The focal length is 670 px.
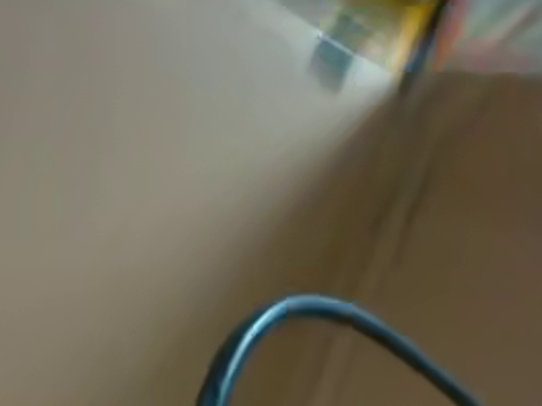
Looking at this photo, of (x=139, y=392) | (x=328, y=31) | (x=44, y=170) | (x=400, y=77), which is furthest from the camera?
(x=400, y=77)

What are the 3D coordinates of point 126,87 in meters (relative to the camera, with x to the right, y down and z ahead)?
(-0.114, -0.090, 0.518)

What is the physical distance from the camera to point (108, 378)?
0.557 metres

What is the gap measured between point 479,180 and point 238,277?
0.779ft

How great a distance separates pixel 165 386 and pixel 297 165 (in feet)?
0.788

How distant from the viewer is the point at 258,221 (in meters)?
0.631

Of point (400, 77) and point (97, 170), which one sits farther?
point (400, 77)

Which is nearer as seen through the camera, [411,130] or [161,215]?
[161,215]

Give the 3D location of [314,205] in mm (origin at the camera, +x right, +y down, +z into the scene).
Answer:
(40, 3, 667)

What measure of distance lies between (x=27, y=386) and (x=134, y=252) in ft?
0.457

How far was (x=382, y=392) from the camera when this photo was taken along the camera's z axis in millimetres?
650

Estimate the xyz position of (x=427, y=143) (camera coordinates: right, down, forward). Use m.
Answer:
(0.151, -0.058, 0.691)

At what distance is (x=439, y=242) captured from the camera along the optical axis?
0.651 m

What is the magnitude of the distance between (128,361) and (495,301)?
1.053ft

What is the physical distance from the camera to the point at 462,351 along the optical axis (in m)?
0.605

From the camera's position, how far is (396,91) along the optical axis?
2.306 ft

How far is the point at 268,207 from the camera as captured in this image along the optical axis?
2.081 feet

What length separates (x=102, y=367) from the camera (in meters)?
0.551

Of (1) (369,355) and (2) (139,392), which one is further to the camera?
(1) (369,355)

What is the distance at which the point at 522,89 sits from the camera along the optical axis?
2.106ft

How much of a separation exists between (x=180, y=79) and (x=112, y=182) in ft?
0.332

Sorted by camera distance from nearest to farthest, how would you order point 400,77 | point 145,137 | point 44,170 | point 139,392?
1. point 44,170
2. point 145,137
3. point 139,392
4. point 400,77

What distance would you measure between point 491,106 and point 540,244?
0.142 m
